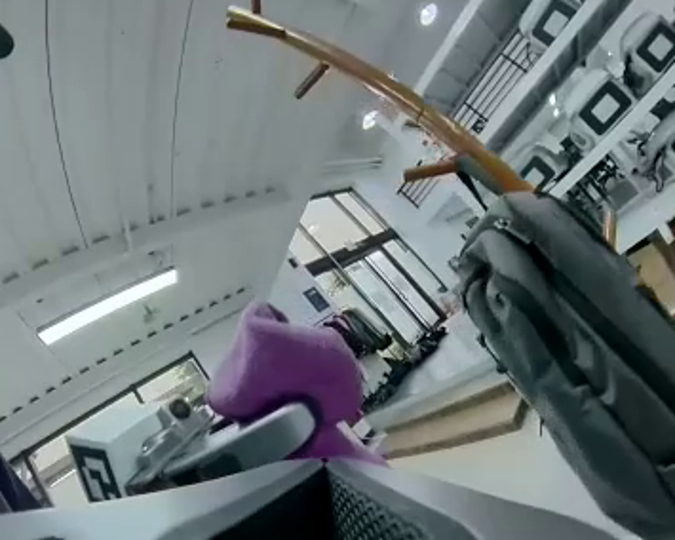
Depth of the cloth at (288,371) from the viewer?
0.16 m, roughly.

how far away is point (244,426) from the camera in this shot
Maybe 0.15 m.

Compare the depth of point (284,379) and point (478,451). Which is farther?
Point (478,451) is further away.

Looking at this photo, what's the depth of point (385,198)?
7.86 m, roughly.

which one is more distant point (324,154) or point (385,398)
Point (385,398) sits farther back.

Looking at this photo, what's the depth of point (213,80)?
Its depth is about 1.71 m.

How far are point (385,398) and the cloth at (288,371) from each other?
Close to 4.21 m.

